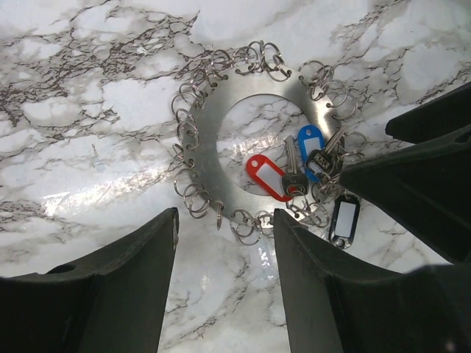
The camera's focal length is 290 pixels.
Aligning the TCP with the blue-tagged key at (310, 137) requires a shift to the right.
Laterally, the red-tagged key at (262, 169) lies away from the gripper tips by 2.7 centimeters right.
